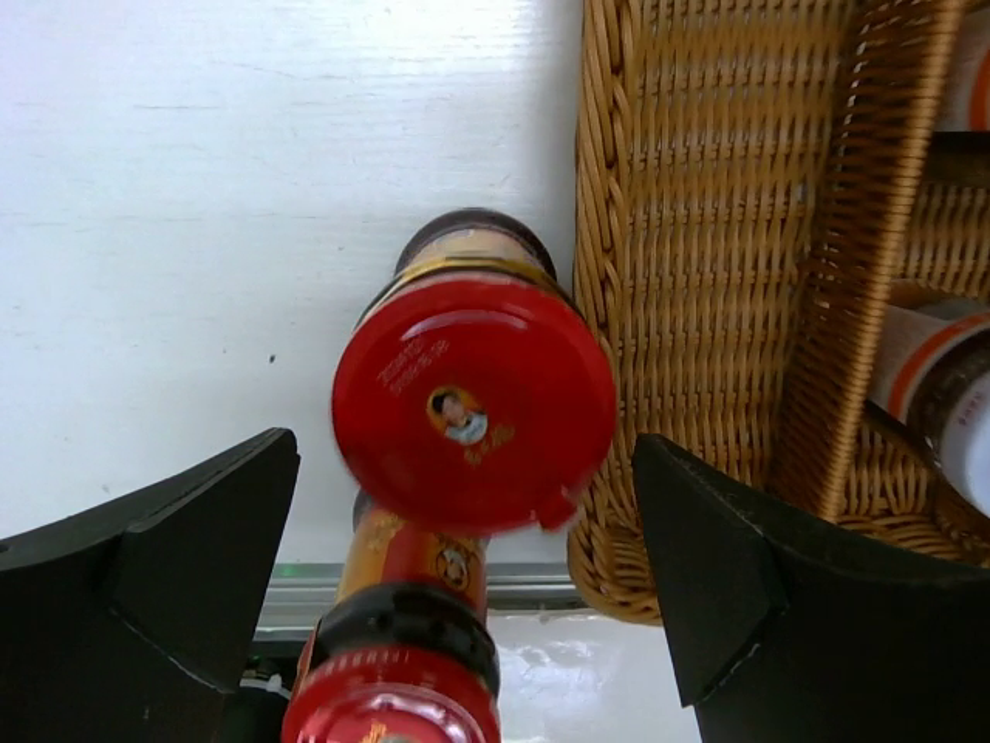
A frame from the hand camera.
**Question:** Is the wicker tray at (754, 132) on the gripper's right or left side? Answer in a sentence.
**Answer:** In this image, the wicker tray sits on the gripper's right.

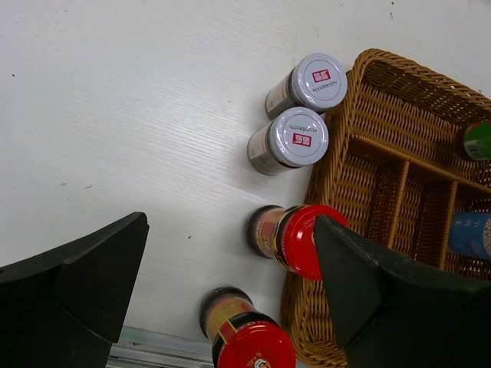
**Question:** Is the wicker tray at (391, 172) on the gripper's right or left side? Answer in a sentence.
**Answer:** In this image, the wicker tray sits on the gripper's right.

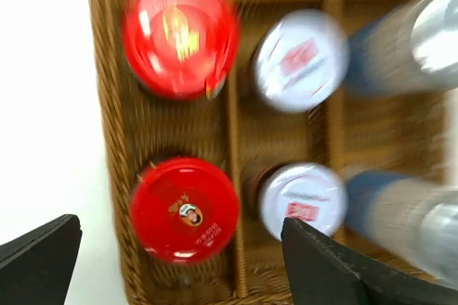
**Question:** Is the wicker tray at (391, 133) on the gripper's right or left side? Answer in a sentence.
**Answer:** In this image, the wicker tray sits on the gripper's right.

